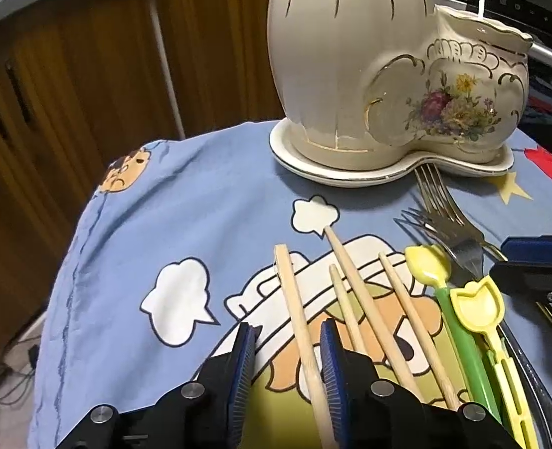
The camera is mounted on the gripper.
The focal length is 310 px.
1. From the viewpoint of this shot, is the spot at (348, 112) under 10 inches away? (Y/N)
Y
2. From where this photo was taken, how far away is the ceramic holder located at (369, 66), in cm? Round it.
roughly 12 centimeters
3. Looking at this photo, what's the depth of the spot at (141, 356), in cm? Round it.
roughly 12 centimeters
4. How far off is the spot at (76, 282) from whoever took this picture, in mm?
roughly 146 millimeters
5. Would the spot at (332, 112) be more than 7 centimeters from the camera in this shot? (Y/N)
Y
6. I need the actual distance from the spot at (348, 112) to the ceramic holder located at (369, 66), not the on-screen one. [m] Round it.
roughly 0.03 meters
